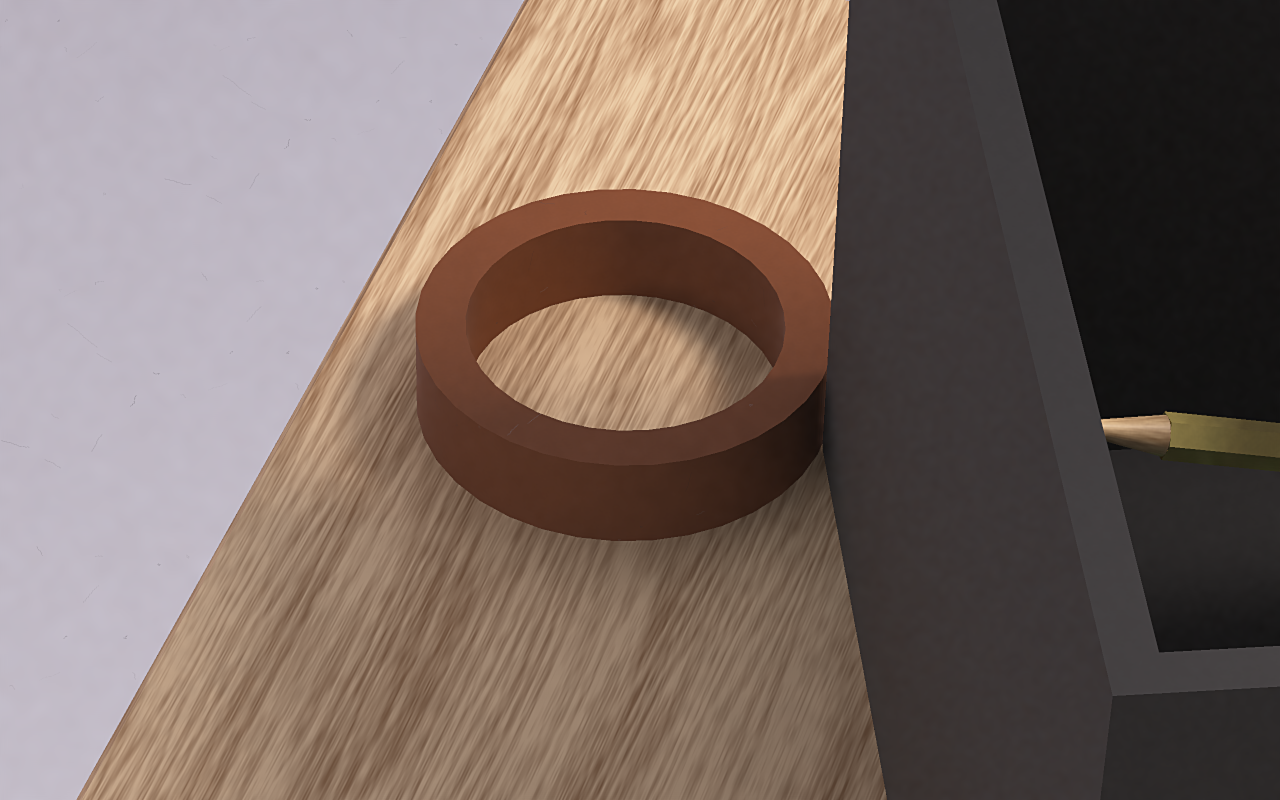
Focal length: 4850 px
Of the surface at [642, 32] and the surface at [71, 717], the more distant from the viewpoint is the surface at [71, 717].
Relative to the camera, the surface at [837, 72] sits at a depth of 126.3 centimeters.
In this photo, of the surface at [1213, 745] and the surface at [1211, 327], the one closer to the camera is the surface at [1213, 745].
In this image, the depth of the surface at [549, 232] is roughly 117.5 centimeters.
